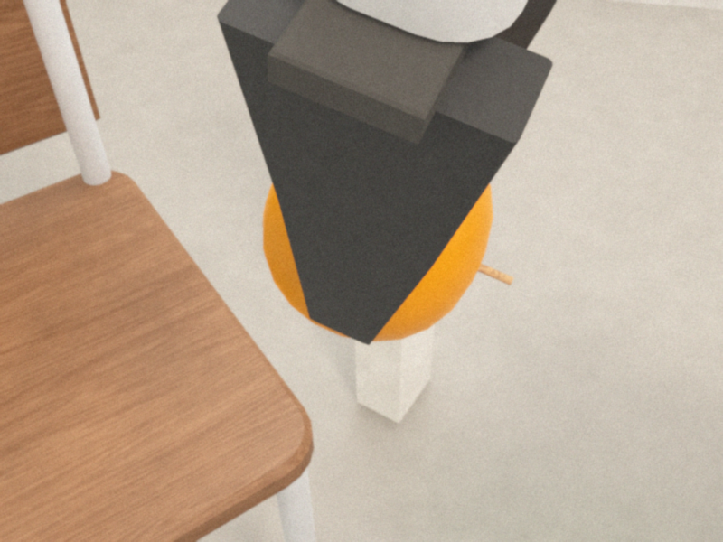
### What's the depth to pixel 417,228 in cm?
The photo places pixel 417,228 at a depth of 14.6 centimetres.

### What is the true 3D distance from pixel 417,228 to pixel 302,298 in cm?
Pixel 302,298 lies at a distance from pixel 417,228 of about 8.0 centimetres.

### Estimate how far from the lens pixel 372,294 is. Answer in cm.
The depth of pixel 372,294 is 18.3 centimetres.

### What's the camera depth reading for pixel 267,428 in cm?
Pixel 267,428 appears at a camera distance of 62.4 centimetres.

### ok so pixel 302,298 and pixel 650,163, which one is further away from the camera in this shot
Of the pair pixel 302,298 and pixel 650,163, the one farther out is pixel 650,163.

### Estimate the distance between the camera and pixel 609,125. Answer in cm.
The distance from the camera to pixel 609,125 is 164.1 centimetres.

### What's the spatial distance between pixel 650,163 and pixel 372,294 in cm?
Going straight from pixel 650,163 to pixel 372,294 covers 149.2 centimetres.

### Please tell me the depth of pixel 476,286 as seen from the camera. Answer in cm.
Measured from the camera, pixel 476,286 is 134.4 centimetres away.

